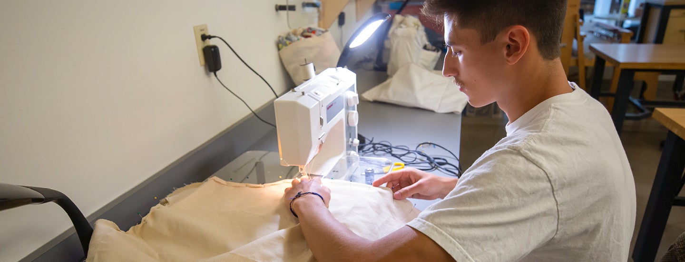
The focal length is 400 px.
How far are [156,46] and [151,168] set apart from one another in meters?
0.34

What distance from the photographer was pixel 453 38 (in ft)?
2.57

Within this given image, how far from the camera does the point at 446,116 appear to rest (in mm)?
1854

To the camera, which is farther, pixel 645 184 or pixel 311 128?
pixel 645 184

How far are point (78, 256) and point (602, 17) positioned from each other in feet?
16.8

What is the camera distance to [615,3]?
14.4 feet

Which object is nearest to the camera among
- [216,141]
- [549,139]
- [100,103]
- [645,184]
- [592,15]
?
[549,139]

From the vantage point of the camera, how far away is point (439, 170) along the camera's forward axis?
53.1 inches

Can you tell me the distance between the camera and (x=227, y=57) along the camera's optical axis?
1.44 metres

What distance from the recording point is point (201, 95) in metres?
1.34

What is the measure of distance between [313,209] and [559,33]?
62 cm

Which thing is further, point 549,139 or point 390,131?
point 390,131

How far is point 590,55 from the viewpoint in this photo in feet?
12.5

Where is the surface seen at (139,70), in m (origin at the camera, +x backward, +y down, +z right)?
(-1.08, -0.16, -0.55)

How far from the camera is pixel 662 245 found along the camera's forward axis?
6.89 ft

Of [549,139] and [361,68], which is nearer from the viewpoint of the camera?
[549,139]

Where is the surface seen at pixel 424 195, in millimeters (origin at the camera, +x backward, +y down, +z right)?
(-1069, 170, 218)

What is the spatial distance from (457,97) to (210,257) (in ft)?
4.81

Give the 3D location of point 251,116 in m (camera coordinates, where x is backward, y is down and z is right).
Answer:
(-1.60, -0.06, -0.36)

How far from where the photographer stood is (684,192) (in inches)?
101

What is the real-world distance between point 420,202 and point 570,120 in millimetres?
488

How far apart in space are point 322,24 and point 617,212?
5.85 feet

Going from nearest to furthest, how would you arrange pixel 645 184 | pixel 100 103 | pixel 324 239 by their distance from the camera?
pixel 324 239, pixel 100 103, pixel 645 184
